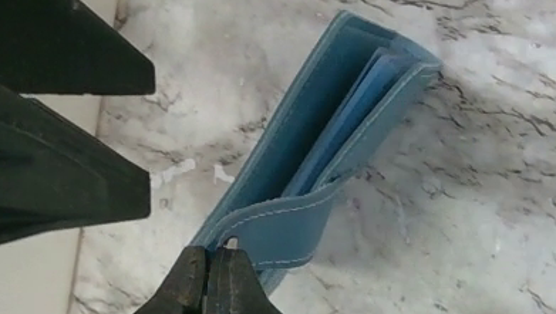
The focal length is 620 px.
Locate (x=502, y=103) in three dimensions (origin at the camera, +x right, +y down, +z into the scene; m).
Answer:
(0.080, -0.019, 0.226)

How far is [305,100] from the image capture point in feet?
0.58

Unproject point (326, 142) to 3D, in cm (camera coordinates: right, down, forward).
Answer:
(1.4, -0.4, 18.1)

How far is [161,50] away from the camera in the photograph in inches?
12.21

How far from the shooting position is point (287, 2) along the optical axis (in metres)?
0.27

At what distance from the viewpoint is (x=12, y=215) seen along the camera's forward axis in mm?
160

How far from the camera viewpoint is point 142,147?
316 mm

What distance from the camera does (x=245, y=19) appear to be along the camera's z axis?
284 millimetres

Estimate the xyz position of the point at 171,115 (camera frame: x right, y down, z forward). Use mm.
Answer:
(-54, -20, 306)

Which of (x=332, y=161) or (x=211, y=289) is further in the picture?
(x=332, y=161)

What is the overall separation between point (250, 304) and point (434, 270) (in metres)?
0.15

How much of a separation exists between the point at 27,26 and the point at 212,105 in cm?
10.8

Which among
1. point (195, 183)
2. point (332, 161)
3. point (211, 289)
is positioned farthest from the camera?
point (195, 183)

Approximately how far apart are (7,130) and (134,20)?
18.7 centimetres

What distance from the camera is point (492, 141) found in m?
0.23

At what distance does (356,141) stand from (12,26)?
4.65 inches

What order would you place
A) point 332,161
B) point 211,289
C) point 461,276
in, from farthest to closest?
point 461,276 → point 332,161 → point 211,289

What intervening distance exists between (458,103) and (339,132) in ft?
0.24

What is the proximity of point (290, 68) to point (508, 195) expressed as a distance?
10.4cm

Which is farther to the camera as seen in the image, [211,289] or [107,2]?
[107,2]

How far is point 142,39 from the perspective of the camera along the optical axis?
1.038 feet

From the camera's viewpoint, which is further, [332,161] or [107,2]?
[107,2]

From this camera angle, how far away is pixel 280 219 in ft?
0.52
